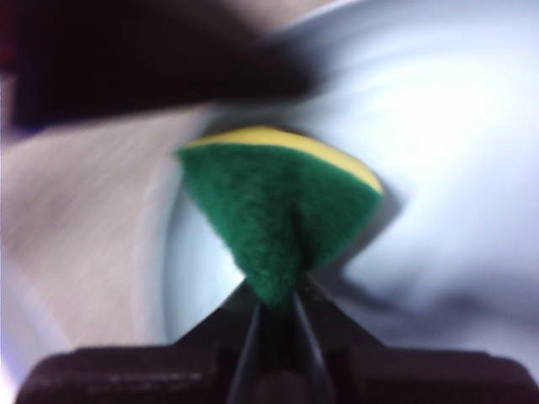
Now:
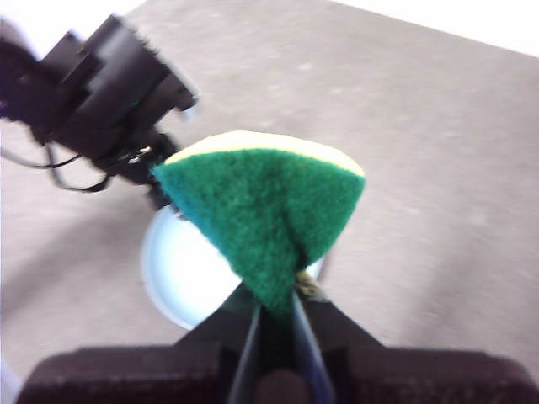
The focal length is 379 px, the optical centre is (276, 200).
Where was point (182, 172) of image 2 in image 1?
moved
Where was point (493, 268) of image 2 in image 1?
out of view
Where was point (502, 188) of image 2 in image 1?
out of view
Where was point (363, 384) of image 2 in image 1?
on the gripper
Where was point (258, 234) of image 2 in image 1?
moved
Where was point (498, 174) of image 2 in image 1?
out of view
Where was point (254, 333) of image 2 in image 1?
on the gripper
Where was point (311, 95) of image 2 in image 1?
out of view
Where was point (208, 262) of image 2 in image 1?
hidden
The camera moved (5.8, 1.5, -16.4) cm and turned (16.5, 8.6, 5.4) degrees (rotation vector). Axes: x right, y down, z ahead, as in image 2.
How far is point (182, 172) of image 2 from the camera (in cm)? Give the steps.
Match in image 1: it moved, so can't triangulate
Depth ≈ 9.1 cm
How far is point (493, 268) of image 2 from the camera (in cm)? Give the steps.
Match in image 1: out of view, so can't triangulate
Depth ≈ 41.7 cm
